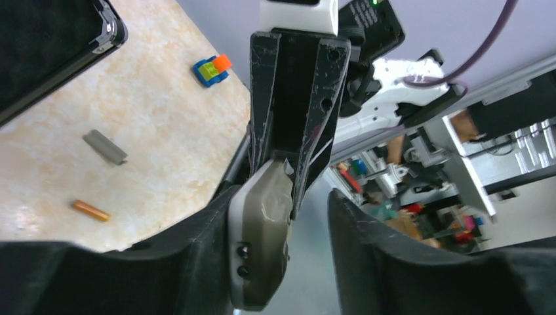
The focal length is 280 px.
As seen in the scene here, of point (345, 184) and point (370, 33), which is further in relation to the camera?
point (345, 184)

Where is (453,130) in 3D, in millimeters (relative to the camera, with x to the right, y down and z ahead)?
(544, -85, 896)

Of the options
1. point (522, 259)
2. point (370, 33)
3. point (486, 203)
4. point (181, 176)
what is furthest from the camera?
point (486, 203)

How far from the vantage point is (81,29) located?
214mm

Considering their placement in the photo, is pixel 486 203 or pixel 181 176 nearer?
pixel 181 176

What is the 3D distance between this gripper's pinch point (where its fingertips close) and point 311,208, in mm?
679

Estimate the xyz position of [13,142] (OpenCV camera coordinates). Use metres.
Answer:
(-0.304, -0.017, 0.317)

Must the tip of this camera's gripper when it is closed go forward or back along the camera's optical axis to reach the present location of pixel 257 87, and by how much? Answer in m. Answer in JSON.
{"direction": "forward", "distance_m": 0.054}

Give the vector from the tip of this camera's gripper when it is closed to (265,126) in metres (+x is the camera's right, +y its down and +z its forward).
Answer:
(-0.012, -0.041, 0.052)

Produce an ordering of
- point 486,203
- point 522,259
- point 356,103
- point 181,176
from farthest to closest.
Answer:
point 486,203 > point 181,176 > point 356,103 > point 522,259

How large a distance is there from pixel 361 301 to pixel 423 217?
5209mm

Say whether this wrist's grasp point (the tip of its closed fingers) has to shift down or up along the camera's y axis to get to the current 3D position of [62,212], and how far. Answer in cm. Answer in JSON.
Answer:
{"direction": "down", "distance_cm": 4.5}

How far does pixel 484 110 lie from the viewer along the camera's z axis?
86.9 cm

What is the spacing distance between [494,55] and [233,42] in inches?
26.78

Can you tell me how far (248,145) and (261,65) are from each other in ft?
1.608

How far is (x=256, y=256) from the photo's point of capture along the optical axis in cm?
10.7

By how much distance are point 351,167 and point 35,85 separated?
1.082m

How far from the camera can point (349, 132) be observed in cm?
54.2

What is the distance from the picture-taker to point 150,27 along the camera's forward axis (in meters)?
0.575

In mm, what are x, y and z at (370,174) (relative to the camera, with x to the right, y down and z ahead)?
(391, 77, 1266)

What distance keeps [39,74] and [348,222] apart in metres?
0.264

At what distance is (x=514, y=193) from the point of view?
433.8cm

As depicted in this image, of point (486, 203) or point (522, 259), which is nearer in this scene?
point (522, 259)

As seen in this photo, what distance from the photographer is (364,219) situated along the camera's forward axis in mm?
100

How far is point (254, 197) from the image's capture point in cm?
11.3

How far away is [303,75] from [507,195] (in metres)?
5.505

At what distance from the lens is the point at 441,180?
4.564ft
